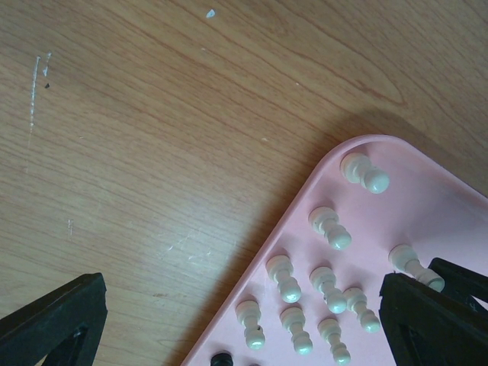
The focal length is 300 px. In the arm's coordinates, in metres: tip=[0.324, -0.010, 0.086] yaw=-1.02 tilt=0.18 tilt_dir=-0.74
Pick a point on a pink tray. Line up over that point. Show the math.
Pink tray: at (429, 210)
Going straight down, the gripper lands at: (219, 197)
Gap right in the image: about 0.130 m
Gap up in the image: about -0.018 m
Image right, in the arm's axes = (cos(yaw), sin(yaw)) = (cos(-1.02), sin(-1.02)) = (0.523, -0.852)
Image up, in the arm's axes = (-sin(yaw), cos(yaw)) = (0.852, 0.523)
Move = gap right * image right + gap up * image up = 0.130 * (0.523, -0.852) + (-0.018) * (0.852, 0.523) = (0.053, -0.120) m
Goal = tip + move = (0.324, -0.010) + (0.053, -0.120) = (0.377, -0.130) m
Length of the move = sqrt(0.053^2 + (-0.120)^2) = 0.131 m
Already lined up (within 0.02 m)? 0.131 >= 0.02, so no
